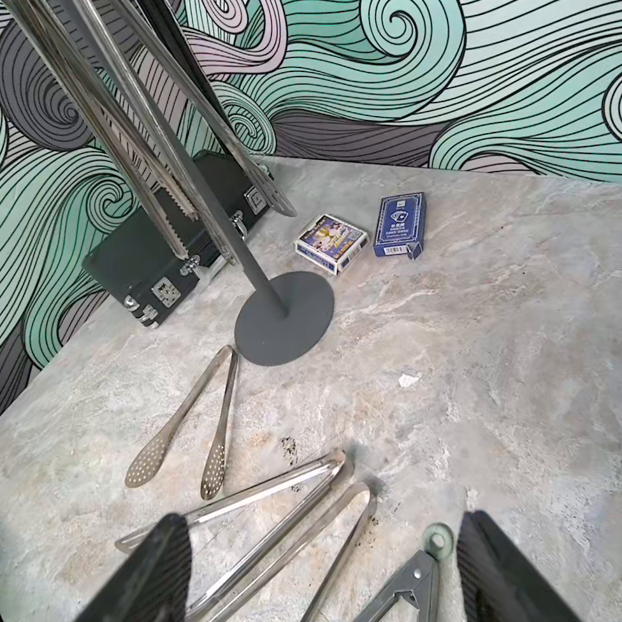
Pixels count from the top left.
(1) what depth is the black case located at 131,261 at
I need it in inches.
Solution: about 26.8 inches
(2) what depth is the blue box located at 403,211 at
I need it in inches.
Solution: about 23.3 inches
(3) Is the blue box located at 403,211 small enough across to fit a 4 inches opening?
Solution: yes
